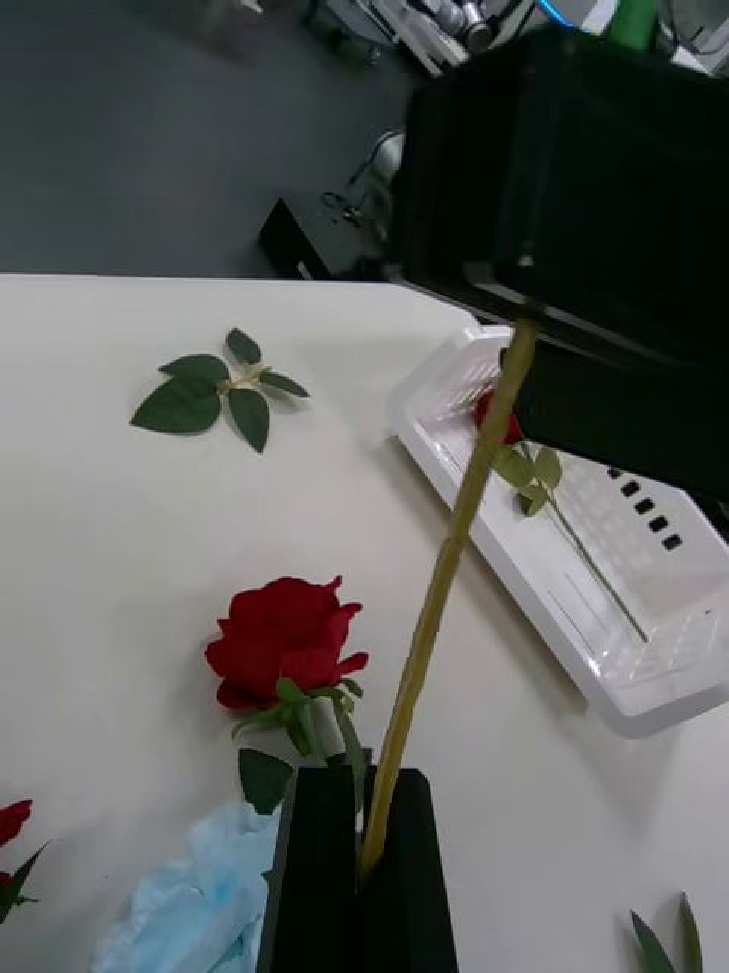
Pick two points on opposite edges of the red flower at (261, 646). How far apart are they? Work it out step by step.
Actual size: about 8.0 cm
Endpoints: (210, 665), (351, 616)
Apparent size = sqrt((351 - 210)^2 + (665 - 616)^2) = 149 px
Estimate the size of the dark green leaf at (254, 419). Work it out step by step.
Actual size: about 4.8 cm
Endpoints: (239, 389), (265, 441)
Apparent size = sqrt((265 - 239)^2 + (441 - 389)^2) = 58 px
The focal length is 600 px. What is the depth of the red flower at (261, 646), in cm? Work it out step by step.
Distance = focal length * actual size / apparent size = 600 * 8.0 / 149 = 32.2 cm
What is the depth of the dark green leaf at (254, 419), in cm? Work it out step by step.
Distance = focal length * actual size / apparent size = 600 * 4.8 / 58 = 49.7 cm
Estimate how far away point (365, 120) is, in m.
3.826
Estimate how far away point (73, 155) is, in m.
1.838
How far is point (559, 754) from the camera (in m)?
0.468
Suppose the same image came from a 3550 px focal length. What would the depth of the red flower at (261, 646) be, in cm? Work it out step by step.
Distance = focal length * actual size / apparent size = 3550 * 8.0 / 149 = 190.6 cm
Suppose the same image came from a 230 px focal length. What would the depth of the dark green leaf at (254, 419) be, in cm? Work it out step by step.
Distance = focal length * actual size / apparent size = 230 * 4.8 / 58 = 19.0 cm
